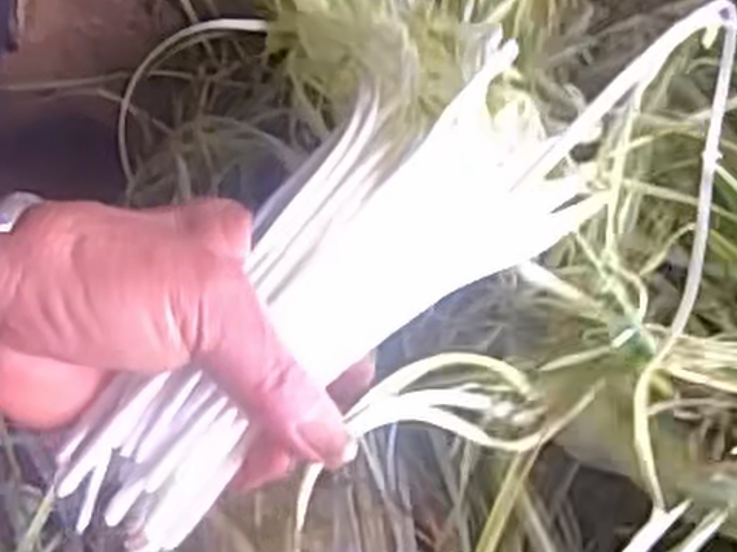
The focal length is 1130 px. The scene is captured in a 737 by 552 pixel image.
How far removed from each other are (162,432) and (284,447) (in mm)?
37

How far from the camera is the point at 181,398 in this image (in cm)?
33.2

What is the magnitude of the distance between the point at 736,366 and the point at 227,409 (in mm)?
223

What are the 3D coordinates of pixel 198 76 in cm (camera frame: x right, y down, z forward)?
(-11.0, -12.8, 72.5)

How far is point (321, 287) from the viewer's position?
0.34 m

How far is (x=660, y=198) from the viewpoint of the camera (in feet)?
1.73

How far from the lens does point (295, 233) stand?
347 millimetres

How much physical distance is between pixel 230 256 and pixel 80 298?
50 mm

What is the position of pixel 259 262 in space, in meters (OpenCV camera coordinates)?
(-0.033, -0.004, 0.339)

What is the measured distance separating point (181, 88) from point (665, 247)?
35.8 cm

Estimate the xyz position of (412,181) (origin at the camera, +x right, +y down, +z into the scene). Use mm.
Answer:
(14, -31, 369)

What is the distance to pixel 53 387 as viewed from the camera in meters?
0.32

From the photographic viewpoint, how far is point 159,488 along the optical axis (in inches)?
12.93

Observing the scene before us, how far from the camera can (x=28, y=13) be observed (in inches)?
29.18

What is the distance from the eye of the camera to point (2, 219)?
309 mm

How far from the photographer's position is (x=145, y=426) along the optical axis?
0.33m
